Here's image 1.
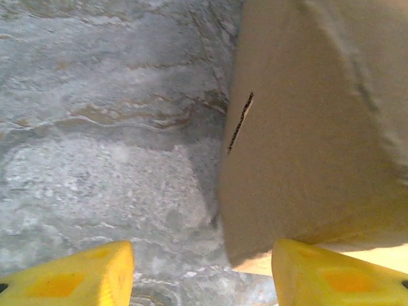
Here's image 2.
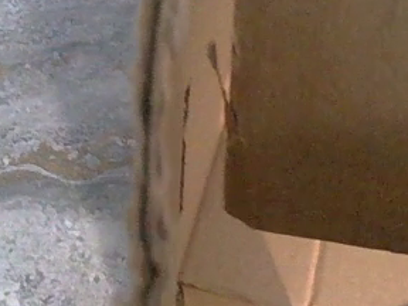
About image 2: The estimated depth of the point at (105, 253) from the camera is eight inches.
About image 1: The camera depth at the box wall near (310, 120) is three inches.
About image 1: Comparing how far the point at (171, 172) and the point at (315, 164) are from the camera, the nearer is the point at (315, 164).
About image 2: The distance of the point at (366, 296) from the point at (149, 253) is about three inches.
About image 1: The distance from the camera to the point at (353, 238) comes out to three inches.
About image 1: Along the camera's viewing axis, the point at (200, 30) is ten inches out.
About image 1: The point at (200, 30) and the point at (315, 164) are eight inches apart.
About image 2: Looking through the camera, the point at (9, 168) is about eight inches away.
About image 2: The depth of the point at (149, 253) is eight inches.
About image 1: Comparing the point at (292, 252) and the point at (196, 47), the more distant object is the point at (196, 47).
